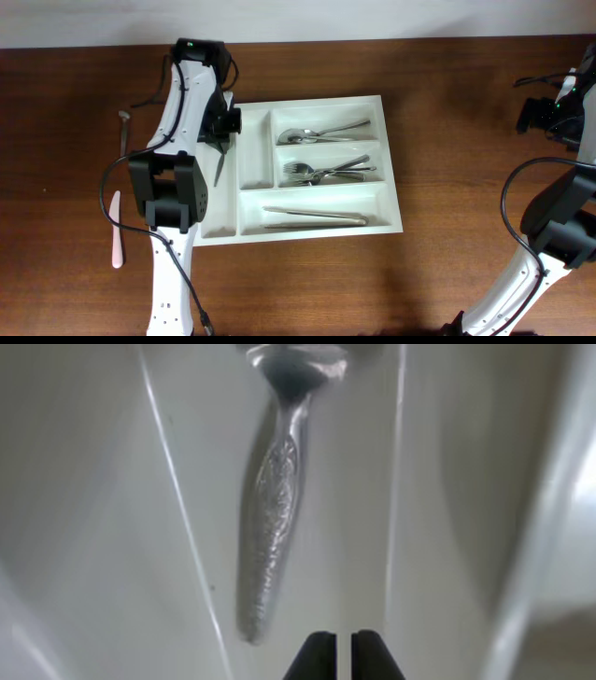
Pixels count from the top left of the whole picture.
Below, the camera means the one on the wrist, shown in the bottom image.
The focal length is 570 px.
Compare the depth of pixel 424,651 and pixel 240,553; which is closer to the camera?
pixel 240,553
Compare the depth of pixel 103,565 and the spoon at 276,481; which is closer to the camera?
the spoon at 276,481
How far away does pixel 567,364 sit from the point where this was shot?
0.107 m
How far is pixel 224,409 from where the picture was taken?
0.120 m
Say the depth of pixel 593,427.
0.117 m
What depth does the camera see pixel 268,418 at?
0.120 m
